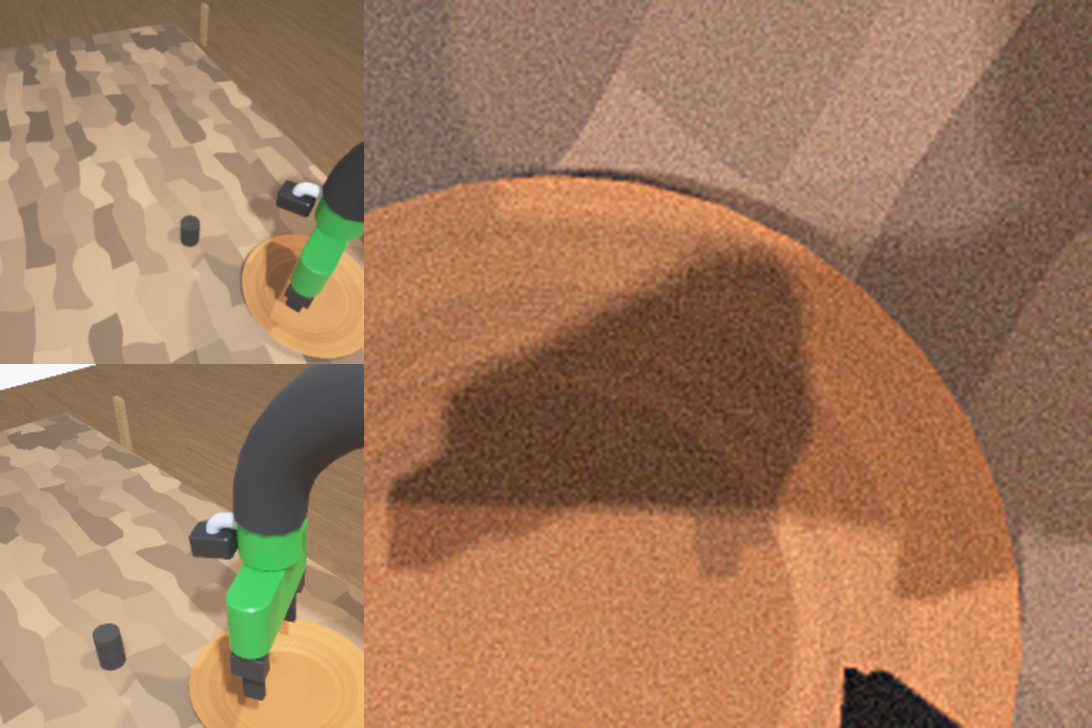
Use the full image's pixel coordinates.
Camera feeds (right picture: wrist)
The Euclidean distance from the point at (1090,625) to the plate located at (543,571) measures 132 mm.
The Euclidean distance from the point at (828,487) to the point at (986,565) measures 36 mm.
The Euclidean distance from the point at (690,313) to the point at (1040,350) measures 86 mm.
